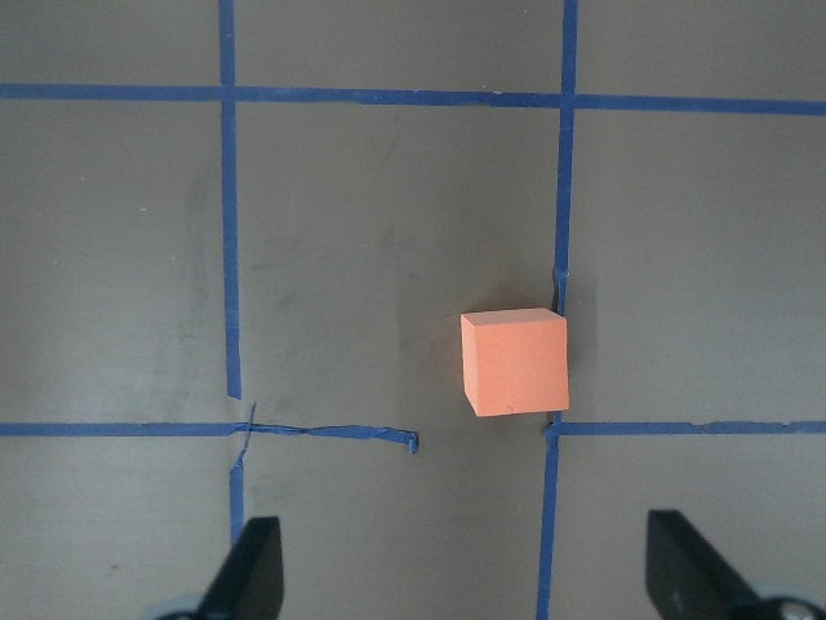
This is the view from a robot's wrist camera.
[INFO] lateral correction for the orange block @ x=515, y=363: right
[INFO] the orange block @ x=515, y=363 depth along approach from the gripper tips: 8.8 in
